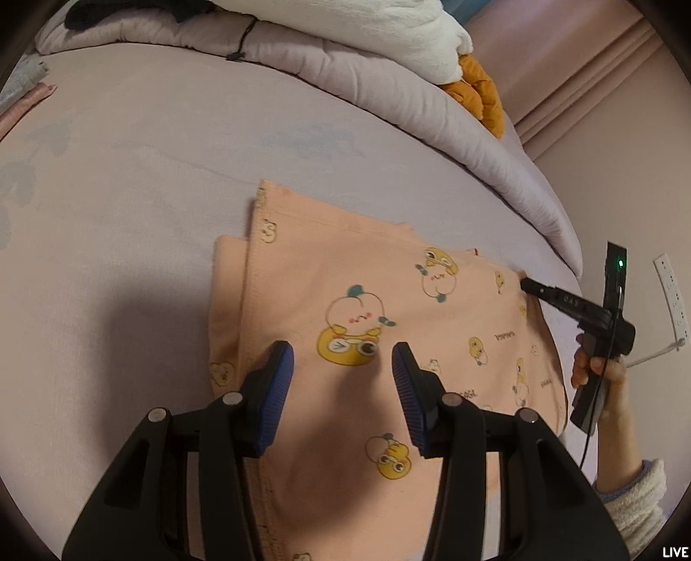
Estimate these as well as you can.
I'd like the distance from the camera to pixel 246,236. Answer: Roughly 5.6 in.
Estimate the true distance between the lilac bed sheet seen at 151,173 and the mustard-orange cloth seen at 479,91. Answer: Roughly 24.2 in.
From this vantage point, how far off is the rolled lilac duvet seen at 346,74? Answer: Roughly 10.2 in.
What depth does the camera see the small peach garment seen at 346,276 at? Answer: Roughly 6.2 in.
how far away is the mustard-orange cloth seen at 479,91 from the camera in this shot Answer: Roughly 16.5 in.
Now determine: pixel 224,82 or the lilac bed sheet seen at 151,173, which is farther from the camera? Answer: Pixel 224,82.
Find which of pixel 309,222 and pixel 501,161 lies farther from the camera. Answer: Pixel 501,161.
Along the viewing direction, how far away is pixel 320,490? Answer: Roughly 3.9 in.
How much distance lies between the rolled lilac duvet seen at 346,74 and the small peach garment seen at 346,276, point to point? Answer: Roughly 10.9 in.
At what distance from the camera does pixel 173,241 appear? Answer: Roughly 4.6 in.
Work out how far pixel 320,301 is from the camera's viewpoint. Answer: Roughly 5.7 in.
